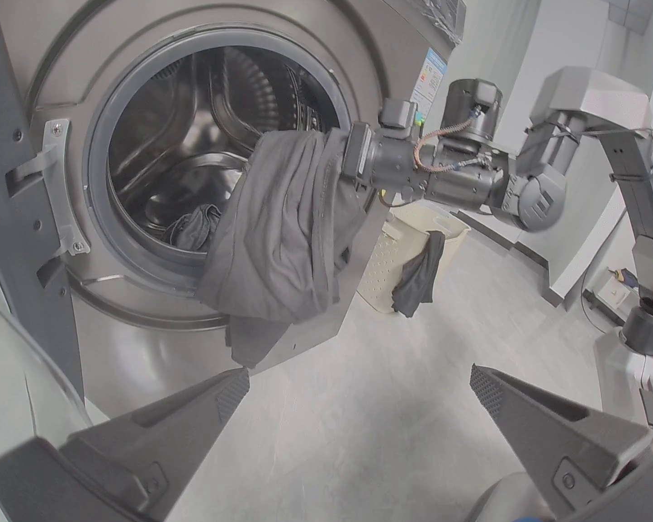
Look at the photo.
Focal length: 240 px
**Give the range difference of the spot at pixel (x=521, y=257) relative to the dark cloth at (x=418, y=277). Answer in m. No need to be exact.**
Roughly 1.27 meters.

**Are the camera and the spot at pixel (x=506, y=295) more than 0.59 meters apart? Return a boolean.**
True

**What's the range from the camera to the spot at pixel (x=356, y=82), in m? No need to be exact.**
It's about 0.25 meters away.

